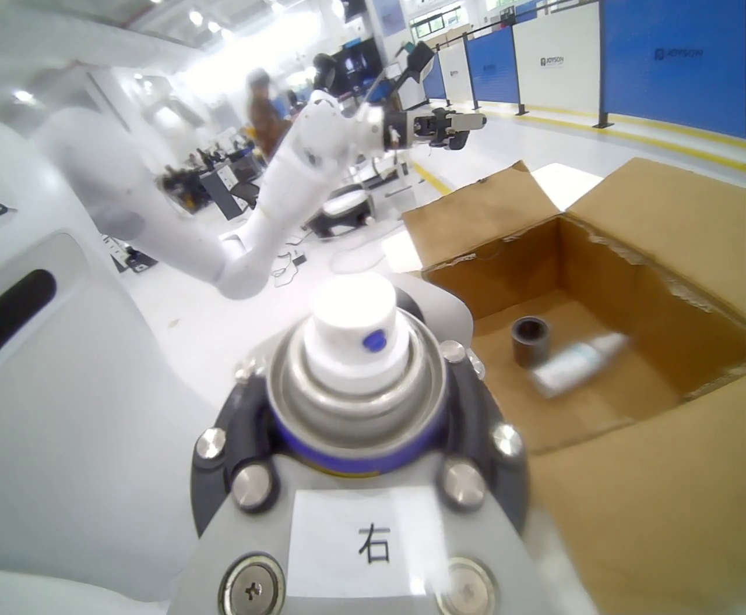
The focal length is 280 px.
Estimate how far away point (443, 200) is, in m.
0.49
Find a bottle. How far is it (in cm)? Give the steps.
Location: (584, 359)
Opposite edges: (570, 345), (590, 376)
Apparent size = √((590 - 570)² + (376 - 345)²) = 37 px
Real size ≈ 5.1 cm
Depth = focal length · real size / apparent size = 280 · 5.1 / 37 = 38.6 cm
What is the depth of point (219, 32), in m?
4.97
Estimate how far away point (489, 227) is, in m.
0.45
